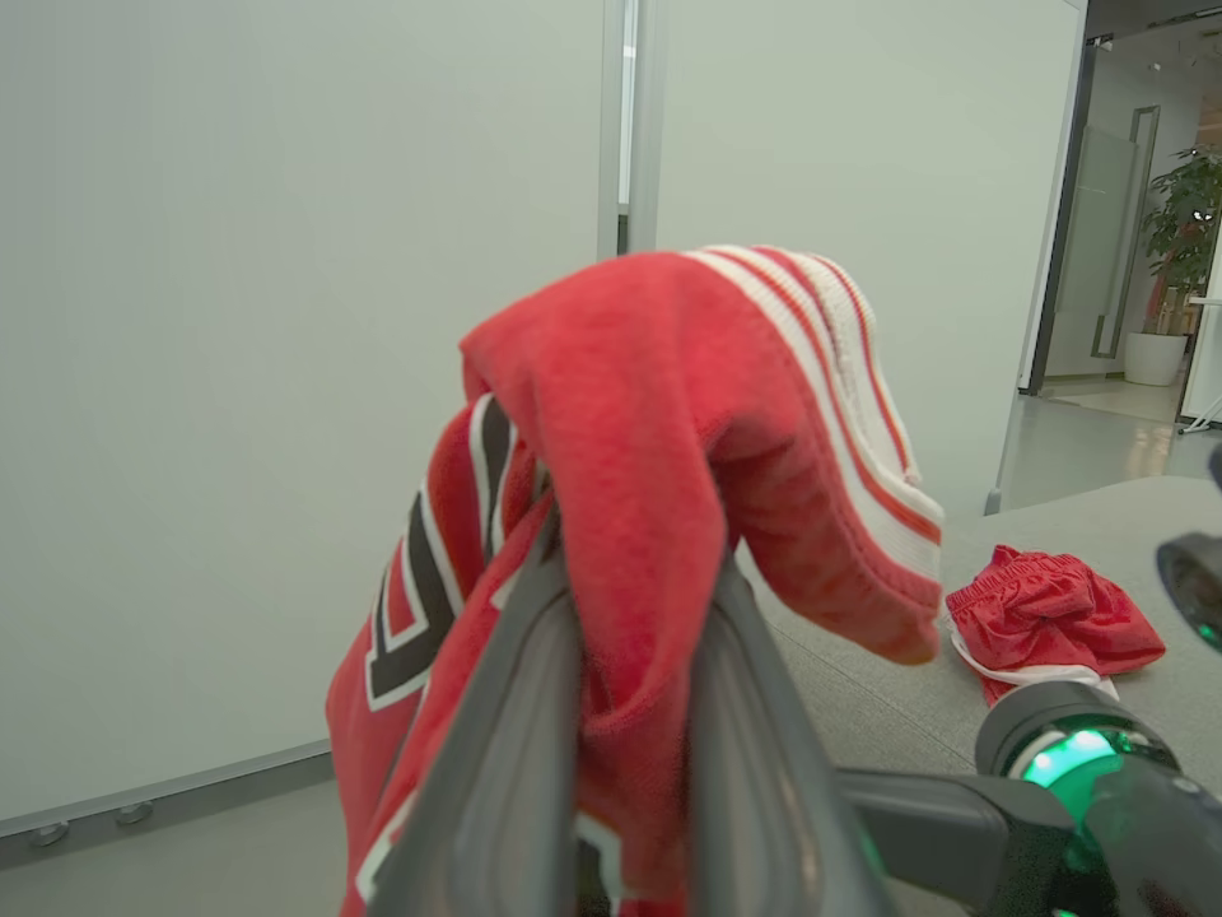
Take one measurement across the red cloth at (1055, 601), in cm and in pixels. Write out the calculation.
Real size ≈ 8.4 cm
Edge pixels: (1053, 663), (1057, 555)
Size in the image = sqrt((1057 - 1053)^2 + (663 - 555)^2) = 108 px
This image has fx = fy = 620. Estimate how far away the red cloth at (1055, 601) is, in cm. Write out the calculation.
Depth = focal length * real size / size in the image = 620 * 8.4 / 108 = 48.2 cm
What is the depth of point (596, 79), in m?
0.76
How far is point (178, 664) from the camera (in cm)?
67.5
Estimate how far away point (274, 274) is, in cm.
63.9
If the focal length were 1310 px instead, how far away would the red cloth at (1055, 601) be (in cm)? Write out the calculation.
Depth = focal length * real size / size in the image = 1310 * 8.4 / 108 = 101.9 cm
